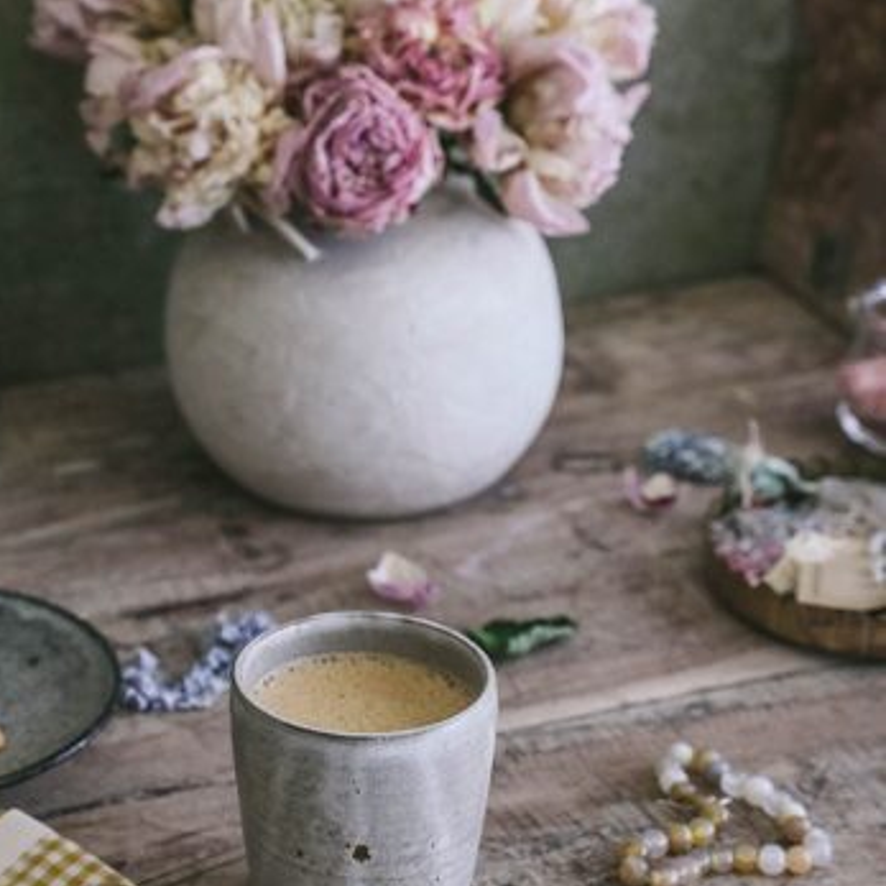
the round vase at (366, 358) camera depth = 1.30 m
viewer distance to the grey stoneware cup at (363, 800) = 1.02 m
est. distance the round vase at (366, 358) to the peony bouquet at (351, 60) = 0.13 m
